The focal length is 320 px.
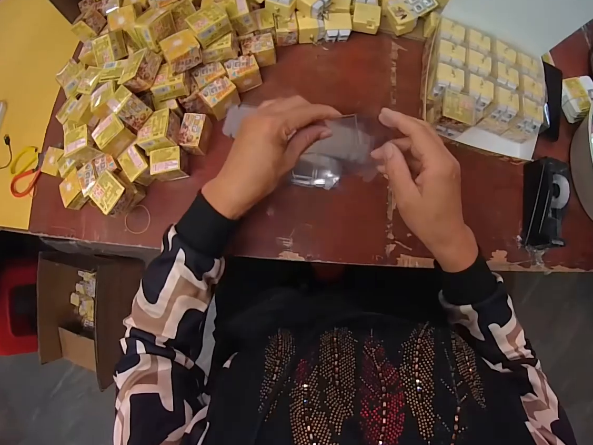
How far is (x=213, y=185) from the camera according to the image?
32.9 centimetres

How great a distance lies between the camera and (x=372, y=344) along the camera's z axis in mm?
275

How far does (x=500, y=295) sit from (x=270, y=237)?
321 millimetres

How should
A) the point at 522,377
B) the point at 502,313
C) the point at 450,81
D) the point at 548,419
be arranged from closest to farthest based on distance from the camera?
1. the point at 548,419
2. the point at 522,377
3. the point at 502,313
4. the point at 450,81

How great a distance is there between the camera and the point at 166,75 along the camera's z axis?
401 millimetres

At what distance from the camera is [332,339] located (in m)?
0.287

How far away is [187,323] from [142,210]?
0.216 meters

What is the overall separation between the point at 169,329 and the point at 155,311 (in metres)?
0.025

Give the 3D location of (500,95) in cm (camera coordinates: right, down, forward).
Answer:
(30.2, -19.8, 39.3)

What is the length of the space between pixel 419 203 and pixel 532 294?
1267mm

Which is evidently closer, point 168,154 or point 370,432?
point 370,432

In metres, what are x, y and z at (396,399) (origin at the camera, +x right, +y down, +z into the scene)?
(0.075, 0.140, 0.219)

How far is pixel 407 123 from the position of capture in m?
0.297

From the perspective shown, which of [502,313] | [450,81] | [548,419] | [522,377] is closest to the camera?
[548,419]

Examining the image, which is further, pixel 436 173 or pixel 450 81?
pixel 450 81

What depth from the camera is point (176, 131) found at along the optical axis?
1.390ft

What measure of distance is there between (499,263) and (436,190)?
0.926ft

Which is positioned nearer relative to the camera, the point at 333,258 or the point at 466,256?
the point at 466,256

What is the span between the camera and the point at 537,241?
0.426 metres

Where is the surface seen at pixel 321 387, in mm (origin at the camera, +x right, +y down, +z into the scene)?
(17, 133, 238)

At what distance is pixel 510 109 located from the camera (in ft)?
1.300

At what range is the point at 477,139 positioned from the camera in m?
0.467

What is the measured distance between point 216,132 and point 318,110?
8.93 inches
